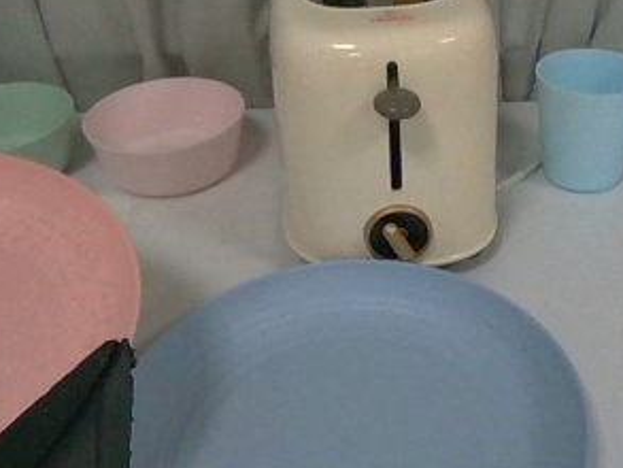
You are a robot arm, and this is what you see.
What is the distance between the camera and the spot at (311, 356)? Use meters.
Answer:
Around 0.468 m.
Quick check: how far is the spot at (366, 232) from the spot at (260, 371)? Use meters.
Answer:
Around 0.100 m.
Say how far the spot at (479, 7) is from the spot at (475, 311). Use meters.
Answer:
Around 0.169 m.
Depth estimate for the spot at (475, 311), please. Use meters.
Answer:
Around 0.469 m.
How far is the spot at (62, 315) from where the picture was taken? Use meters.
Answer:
Around 0.455 m.
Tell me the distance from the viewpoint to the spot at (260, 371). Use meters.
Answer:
Around 0.459 m.
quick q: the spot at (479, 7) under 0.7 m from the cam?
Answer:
Yes.
